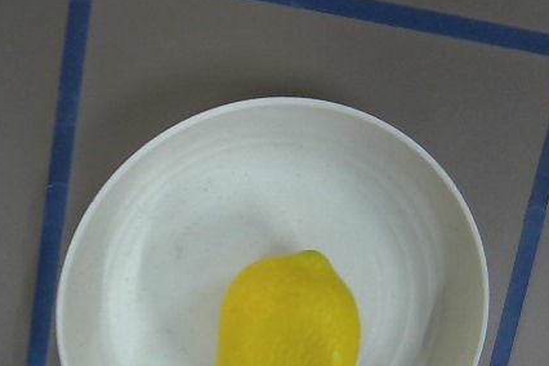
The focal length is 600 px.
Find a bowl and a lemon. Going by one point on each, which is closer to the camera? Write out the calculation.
Bowl: at (254, 179), depth ~ 28.1 cm
Lemon: at (290, 326), depth ~ 23.7 cm
Comparison: 23.7 < 28.1
Closer: lemon
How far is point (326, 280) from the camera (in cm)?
24.4
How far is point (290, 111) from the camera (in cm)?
26.0
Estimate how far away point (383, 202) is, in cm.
28.2
